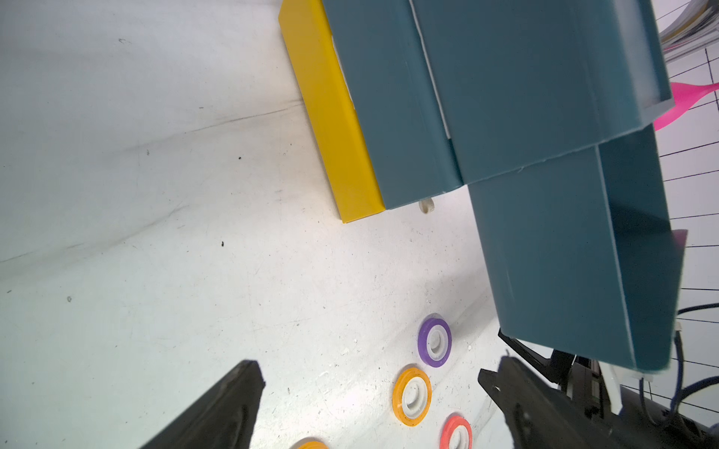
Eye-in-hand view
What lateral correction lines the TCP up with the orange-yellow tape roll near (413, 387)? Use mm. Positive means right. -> +54
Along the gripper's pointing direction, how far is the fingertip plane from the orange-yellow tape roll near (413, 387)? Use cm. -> 12.5
